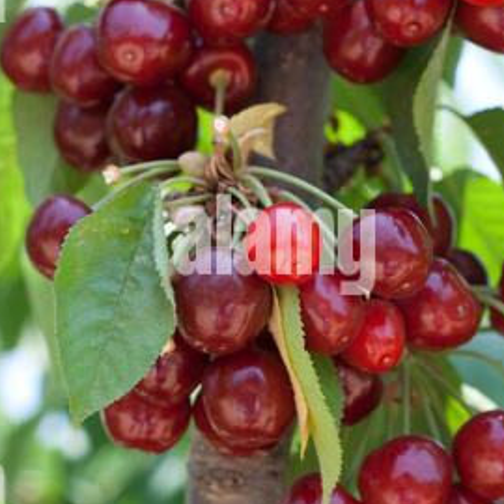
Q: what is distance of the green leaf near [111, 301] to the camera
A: 17.2 inches.
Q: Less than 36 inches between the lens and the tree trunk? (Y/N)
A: Y.
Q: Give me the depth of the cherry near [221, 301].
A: 17.3 inches.
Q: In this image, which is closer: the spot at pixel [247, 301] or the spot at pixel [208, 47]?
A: The spot at pixel [247, 301].
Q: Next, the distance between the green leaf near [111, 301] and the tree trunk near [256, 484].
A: 4.9 inches.
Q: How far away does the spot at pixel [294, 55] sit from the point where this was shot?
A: 22.2 inches.
